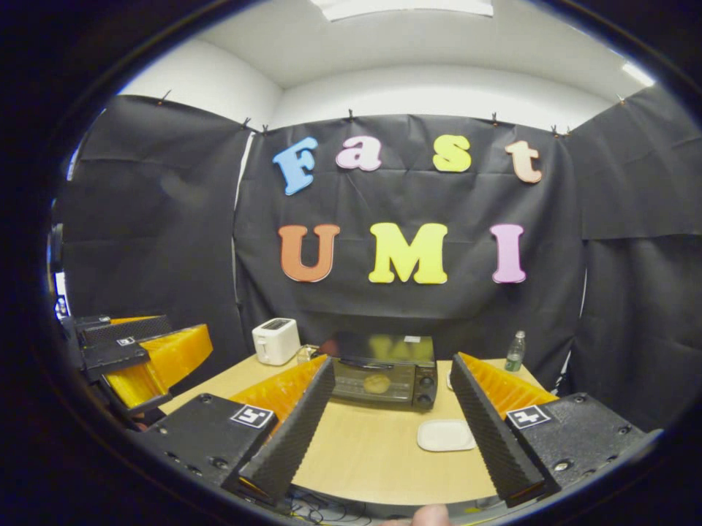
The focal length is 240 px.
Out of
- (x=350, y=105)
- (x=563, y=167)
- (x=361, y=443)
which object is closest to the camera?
(x=361, y=443)

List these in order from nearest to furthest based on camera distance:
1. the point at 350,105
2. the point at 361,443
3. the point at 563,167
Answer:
the point at 361,443 → the point at 563,167 → the point at 350,105

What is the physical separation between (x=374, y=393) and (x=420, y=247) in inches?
28.85

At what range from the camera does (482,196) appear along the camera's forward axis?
3.141ft

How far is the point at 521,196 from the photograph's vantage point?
0.895 meters

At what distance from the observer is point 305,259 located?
111.7cm

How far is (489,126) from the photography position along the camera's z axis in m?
0.954

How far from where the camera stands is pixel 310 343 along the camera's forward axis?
3.544 feet

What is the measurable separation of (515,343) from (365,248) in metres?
0.783

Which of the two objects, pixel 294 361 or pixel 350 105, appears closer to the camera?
pixel 294 361

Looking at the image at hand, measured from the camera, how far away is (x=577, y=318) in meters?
0.734

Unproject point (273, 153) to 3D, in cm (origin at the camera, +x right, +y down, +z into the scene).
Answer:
(-46.6, -69.4, 115.0)

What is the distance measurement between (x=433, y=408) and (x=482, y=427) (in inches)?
24.14

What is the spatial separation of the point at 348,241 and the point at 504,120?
4.185ft

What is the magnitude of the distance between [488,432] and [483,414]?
0.037 ft

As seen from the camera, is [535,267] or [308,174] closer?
[535,267]

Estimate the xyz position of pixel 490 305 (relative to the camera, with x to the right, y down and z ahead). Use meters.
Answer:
(0.615, 0.215, 0.900)

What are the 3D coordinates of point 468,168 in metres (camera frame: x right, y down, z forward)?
(0.567, -0.553, 0.985)

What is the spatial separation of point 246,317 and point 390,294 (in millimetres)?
771

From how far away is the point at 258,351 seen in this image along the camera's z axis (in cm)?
80.8

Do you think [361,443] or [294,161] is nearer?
[361,443]

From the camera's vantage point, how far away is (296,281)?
111.5 centimetres

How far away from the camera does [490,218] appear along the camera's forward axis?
0.944 metres
